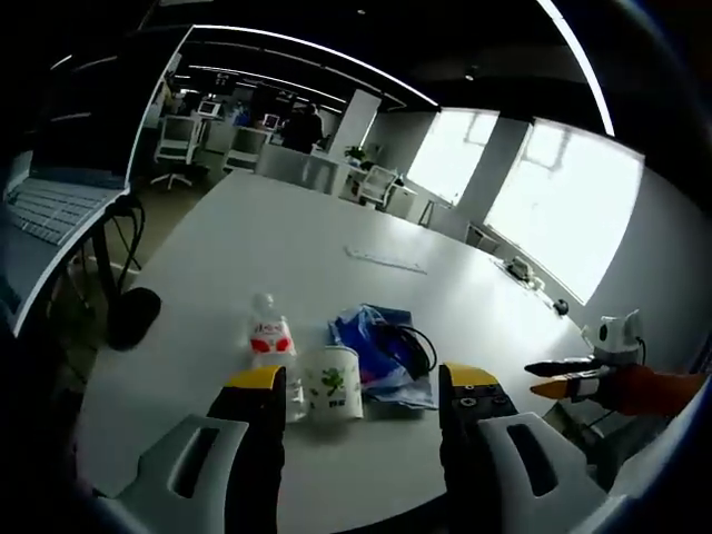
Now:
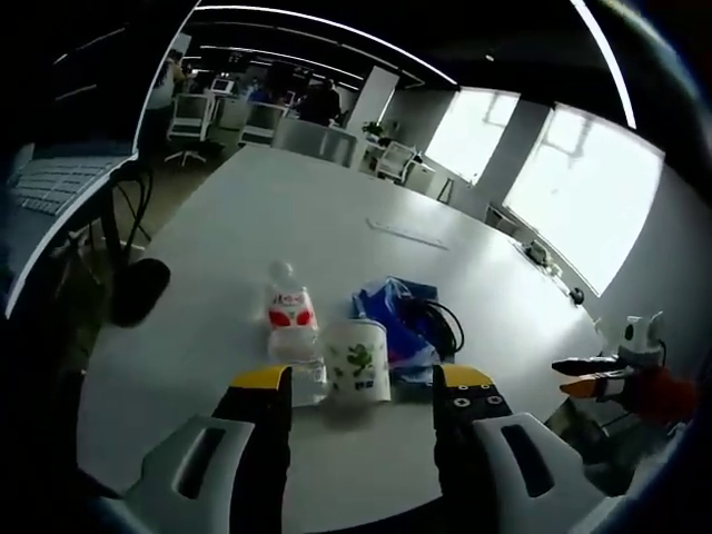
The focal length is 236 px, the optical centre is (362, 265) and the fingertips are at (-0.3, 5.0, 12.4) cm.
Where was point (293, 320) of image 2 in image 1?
[273, 346]
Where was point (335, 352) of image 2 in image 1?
[311, 374]
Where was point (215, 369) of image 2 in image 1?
[202, 390]
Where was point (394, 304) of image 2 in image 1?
[368, 330]
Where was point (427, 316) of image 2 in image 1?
[401, 339]
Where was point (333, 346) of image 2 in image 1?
[309, 370]
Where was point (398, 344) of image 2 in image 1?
[371, 366]
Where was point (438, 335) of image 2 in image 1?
[411, 357]
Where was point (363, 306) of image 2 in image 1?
[338, 332]
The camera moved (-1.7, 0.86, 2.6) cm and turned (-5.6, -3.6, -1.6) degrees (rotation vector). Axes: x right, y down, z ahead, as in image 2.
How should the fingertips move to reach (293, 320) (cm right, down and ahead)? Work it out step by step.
In image 1: (273, 346)
Lens distortion: small
With the camera's turn undone = (273, 346) rotated by (5.6, 3.6, 1.6) degrees = (290, 317)
Parallax in x = 290 − 293 = -3 px, too small to triangulate
Depth ≈ 21.4 cm
Right of the camera ≈ -6.6 cm
Down from the camera ≈ 5.2 cm
From the fingertips = (right, down, depth) − fingertips = (-6.6, 5.2, 21.4) − (-0.3, 5.0, 12.4) = (-6.3, 0.2, 9.0) cm
Between the fingers? no
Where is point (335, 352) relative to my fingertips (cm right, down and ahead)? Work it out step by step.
In image 1: (311, 374)
Lens distortion: too large to triangulate
Depth ≈ 21.0 cm
Right of the camera ≈ -2.6 cm
Down from the camera ≈ 8.2 cm
From the fingertips = (right, down, depth) − fingertips = (-2.6, 8.2, 21.0) − (-0.3, 5.0, 12.4) = (-2.3, 3.2, 8.6) cm
Between the fingers? no
